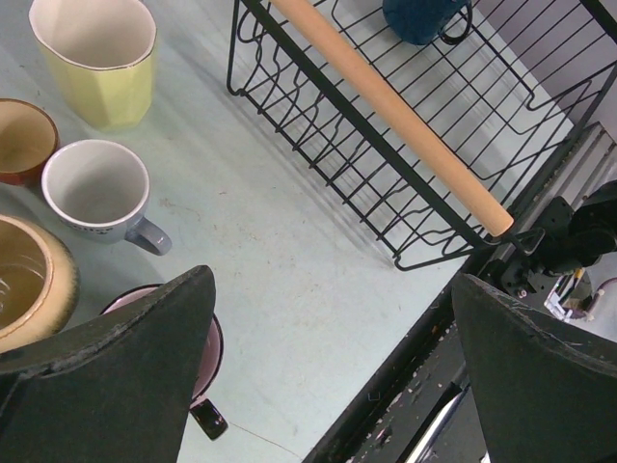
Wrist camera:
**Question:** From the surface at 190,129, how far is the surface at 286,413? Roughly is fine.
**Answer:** 12 inches

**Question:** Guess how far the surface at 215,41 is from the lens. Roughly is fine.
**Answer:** 19 inches

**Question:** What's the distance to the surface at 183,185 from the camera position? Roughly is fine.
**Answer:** 16 inches

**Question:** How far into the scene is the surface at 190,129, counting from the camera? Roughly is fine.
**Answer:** 17 inches

